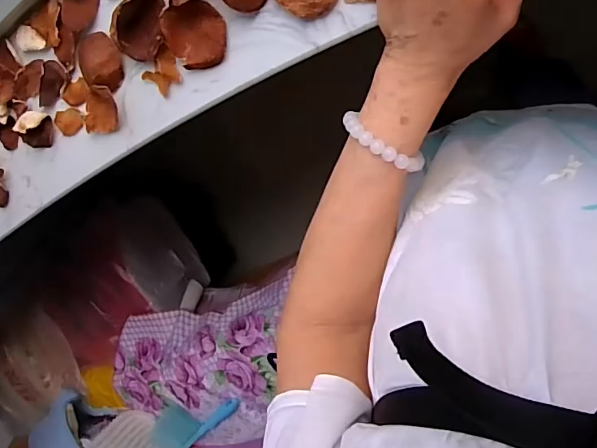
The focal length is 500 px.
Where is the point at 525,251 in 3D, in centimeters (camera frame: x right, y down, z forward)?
(12.1, 1.7, 24.8)

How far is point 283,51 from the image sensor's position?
34.2 cm

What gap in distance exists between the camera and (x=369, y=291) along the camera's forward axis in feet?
1.103

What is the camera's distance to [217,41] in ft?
1.136

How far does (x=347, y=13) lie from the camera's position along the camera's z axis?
0.321 m

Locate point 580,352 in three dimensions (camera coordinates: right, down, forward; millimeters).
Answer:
(110, 58, 177)

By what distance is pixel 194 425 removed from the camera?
3.417 feet

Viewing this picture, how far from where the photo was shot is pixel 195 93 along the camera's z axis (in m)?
0.372

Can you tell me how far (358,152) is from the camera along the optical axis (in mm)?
333

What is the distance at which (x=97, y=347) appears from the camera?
110.7 cm

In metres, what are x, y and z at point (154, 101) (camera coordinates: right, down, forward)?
(-0.121, -0.088, 0.382)

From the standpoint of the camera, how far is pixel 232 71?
357mm
